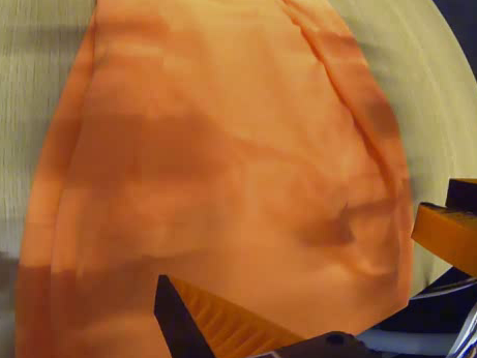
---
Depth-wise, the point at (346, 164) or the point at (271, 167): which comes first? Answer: point at (271, 167)
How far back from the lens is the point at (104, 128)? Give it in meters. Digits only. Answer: 0.179
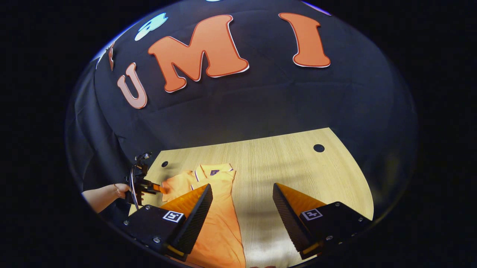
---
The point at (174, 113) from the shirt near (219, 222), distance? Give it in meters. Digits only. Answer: 0.584
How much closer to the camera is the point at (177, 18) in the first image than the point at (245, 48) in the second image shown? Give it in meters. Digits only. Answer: 0.074
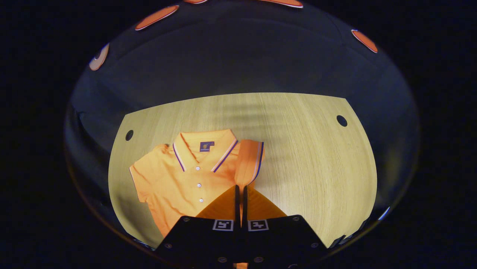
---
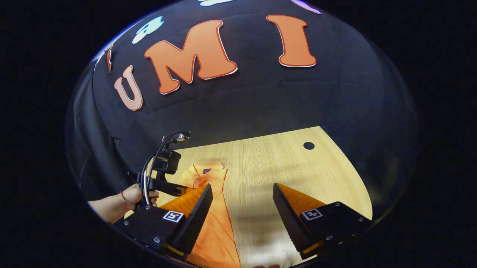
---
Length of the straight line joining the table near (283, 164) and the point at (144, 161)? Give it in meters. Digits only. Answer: 1.122
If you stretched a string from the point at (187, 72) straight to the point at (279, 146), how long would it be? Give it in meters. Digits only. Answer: 0.553
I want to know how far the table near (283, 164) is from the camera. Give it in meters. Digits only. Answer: 0.445
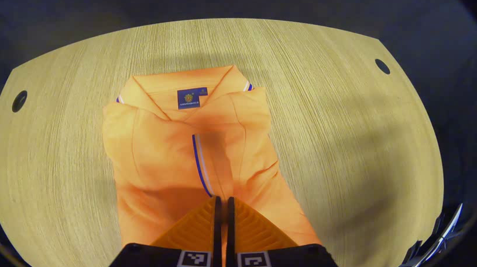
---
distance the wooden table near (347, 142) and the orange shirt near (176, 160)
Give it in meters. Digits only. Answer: 0.228
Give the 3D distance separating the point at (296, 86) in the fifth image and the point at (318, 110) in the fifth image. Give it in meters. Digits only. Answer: 0.054
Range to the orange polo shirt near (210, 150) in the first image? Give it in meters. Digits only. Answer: 0.208
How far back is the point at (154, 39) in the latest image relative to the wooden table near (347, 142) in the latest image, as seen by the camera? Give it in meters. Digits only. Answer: 0.036
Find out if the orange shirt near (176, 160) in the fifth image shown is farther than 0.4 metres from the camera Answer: No.
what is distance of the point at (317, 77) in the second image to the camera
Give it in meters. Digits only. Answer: 0.334
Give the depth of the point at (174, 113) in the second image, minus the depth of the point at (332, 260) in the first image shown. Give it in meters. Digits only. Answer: 0.285
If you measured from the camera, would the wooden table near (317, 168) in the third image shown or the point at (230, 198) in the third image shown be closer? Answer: point at (230, 198) in the third image shown
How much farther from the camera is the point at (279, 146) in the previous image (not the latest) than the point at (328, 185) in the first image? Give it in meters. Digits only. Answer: 0.290
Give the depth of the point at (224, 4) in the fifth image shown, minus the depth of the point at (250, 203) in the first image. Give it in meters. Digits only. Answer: 0.054
